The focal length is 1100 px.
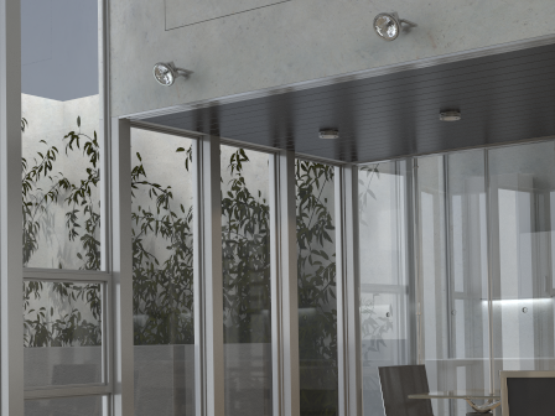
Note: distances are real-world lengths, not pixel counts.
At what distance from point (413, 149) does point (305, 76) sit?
8.58ft

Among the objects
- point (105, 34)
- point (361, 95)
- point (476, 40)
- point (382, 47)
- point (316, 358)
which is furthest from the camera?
point (316, 358)

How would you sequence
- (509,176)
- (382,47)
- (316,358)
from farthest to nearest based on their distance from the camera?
(316,358)
(509,176)
(382,47)

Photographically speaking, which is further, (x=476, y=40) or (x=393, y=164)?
(x=393, y=164)

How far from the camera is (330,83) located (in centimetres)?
676

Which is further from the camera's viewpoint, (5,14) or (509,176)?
(509,176)

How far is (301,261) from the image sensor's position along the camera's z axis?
30.9ft

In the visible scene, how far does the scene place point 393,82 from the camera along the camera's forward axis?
6786 millimetres

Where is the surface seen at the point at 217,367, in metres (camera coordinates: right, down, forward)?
(-0.45, 1.20, 8.33)

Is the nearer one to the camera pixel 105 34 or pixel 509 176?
pixel 105 34

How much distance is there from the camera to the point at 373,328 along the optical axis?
9.64 meters

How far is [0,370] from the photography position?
6.96m

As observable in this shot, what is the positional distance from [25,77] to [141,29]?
0.87 meters

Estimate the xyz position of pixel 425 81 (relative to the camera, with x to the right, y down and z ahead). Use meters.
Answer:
(0.91, -0.78, 6.75)

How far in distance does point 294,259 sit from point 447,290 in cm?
132

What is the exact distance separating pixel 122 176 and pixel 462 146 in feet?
9.58

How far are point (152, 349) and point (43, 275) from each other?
1.10 m

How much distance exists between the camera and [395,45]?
250 inches

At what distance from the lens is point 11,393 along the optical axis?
22.7ft

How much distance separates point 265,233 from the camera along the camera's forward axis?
9083mm

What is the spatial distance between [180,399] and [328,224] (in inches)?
92.7

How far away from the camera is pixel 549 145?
341 inches

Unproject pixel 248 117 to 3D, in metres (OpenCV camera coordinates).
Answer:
(-0.20, -0.63, 7.83)
